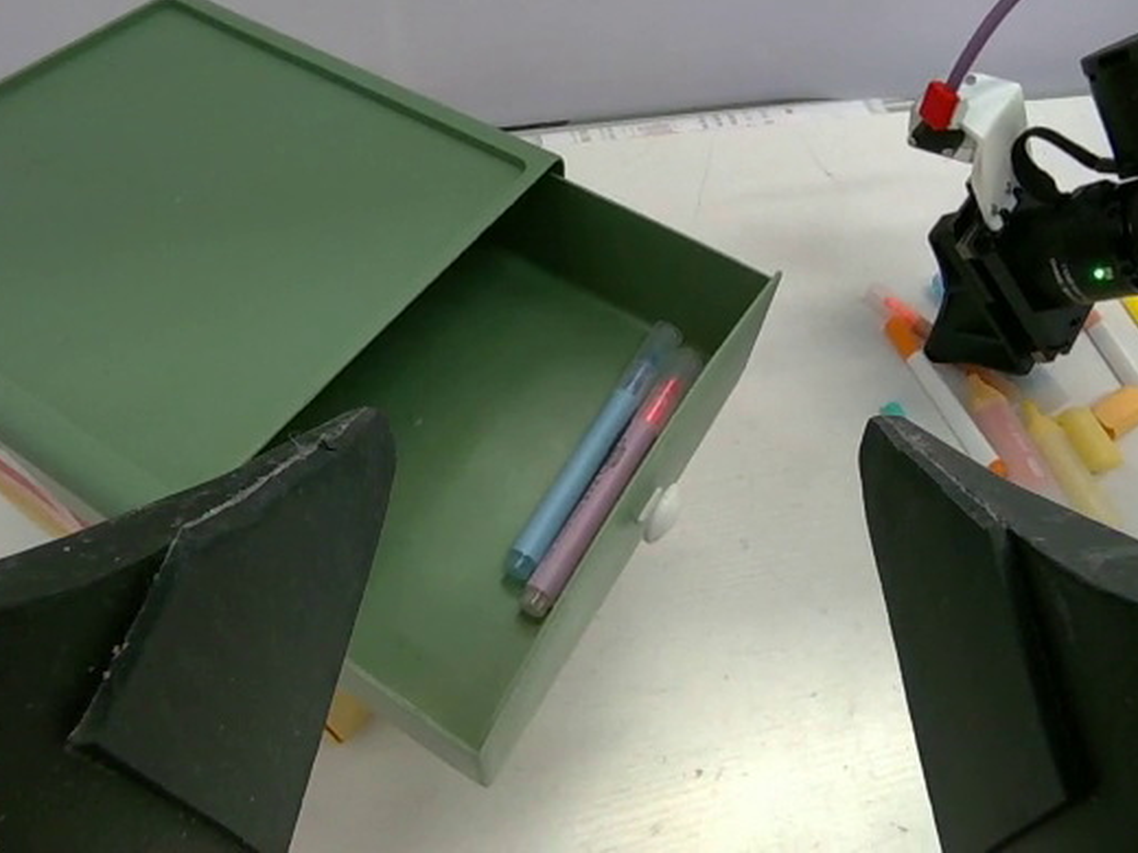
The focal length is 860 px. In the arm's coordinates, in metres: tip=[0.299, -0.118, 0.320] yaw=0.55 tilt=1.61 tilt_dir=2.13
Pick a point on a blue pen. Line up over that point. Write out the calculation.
Blue pen: pixel (585, 460)
Where the gripper would land: (576, 830)
Error right in the picture ≈ -0.007 m
Error up in the picture ≈ 0.085 m
Picture right, in the arm's axes = (cos(yaw), sin(yaw)) = (cos(0.55), sin(0.55)) = (0.853, 0.523)
Picture up, in the arm's axes = (-sin(yaw), cos(yaw)) = (-0.523, 0.853)
Move = error right × picture right + error up × picture up = -0.007 × (0.853, 0.523) + 0.085 × (-0.523, 0.853) = (-0.050, 0.069) m
New position = tip + move = (0.299, -0.118) + (-0.050, 0.069) = (0.249, -0.049) m
Distance to move = √((-0.050)² + 0.069²) = 0.085 m
Lined up before the move (within 0.02 m)? 0.085 ≥ 0.02, so no
